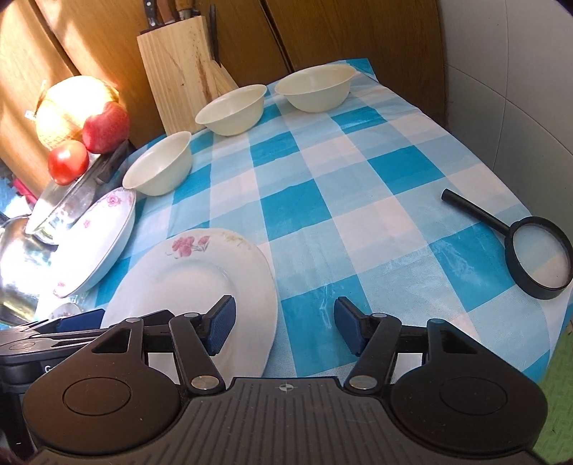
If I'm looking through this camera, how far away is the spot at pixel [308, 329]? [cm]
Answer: Approximately 16.7 centimetres.
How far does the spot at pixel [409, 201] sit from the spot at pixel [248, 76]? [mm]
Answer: They're about 423 millimetres apart.
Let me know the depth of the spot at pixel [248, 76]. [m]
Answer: Estimated at 0.453 metres.
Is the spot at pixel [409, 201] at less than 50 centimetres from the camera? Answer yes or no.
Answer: Yes.
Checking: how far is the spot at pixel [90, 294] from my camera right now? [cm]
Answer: The camera is 26.9 centimetres from the spot at pixel [90, 294].
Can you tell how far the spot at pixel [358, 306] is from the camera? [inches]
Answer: Somewhere near 6.5 inches.
